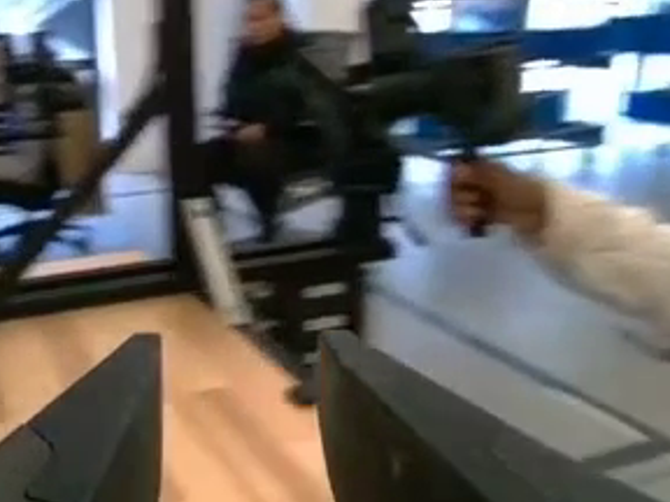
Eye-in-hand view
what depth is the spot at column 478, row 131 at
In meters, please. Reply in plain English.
0.81 meters, roughly.

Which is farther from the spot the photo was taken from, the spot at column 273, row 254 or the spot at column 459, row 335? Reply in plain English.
Farther: the spot at column 459, row 335

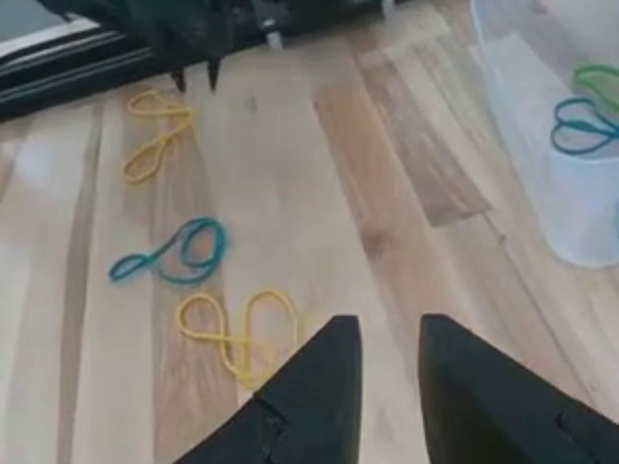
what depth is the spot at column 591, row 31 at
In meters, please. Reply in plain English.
0.51 meters, roughly.

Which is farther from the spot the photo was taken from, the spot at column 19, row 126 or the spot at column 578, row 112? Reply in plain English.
Farther: the spot at column 19, row 126

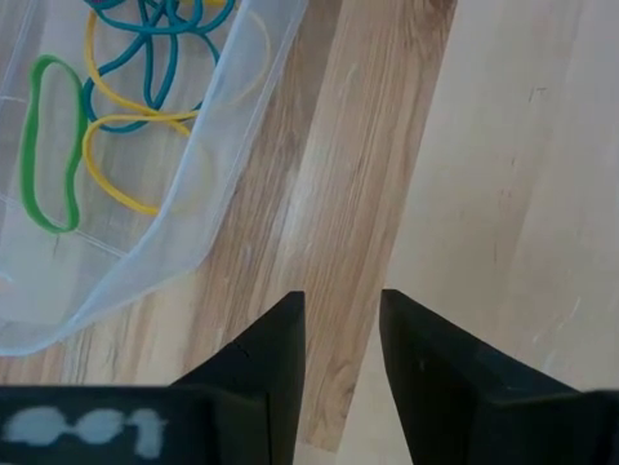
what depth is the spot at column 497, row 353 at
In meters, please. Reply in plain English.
0.07 meters, roughly.

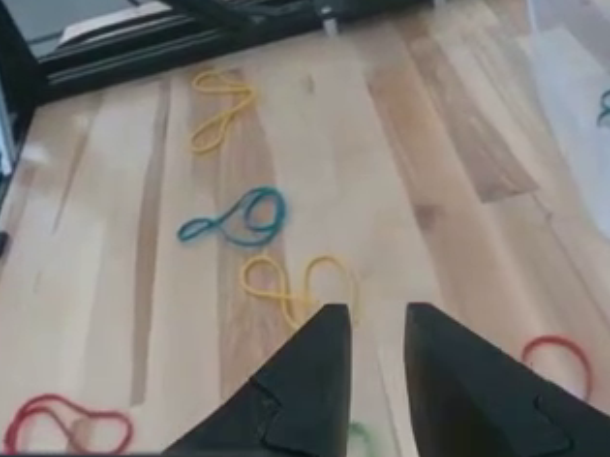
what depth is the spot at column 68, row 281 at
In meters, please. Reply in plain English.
0.44 meters, roughly.

